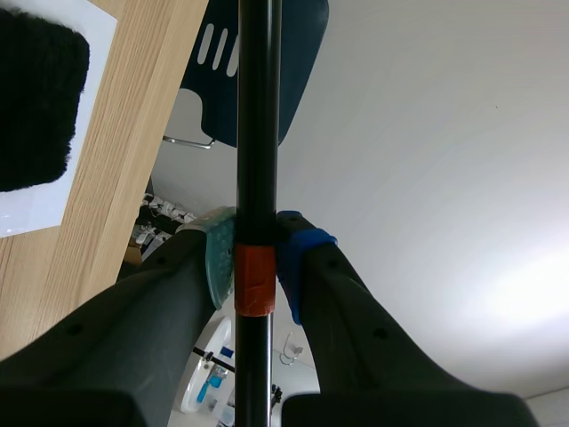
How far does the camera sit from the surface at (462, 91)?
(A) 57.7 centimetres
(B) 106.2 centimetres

B

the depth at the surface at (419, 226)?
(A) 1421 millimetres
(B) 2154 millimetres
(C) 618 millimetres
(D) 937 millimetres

A

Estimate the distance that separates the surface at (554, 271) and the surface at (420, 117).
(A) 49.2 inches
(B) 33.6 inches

B

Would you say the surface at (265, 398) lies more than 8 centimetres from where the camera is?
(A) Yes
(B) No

A

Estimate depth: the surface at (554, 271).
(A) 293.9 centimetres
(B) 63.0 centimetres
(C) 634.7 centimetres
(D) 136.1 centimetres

D

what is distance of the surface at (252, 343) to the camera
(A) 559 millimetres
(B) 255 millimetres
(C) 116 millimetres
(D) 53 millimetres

C

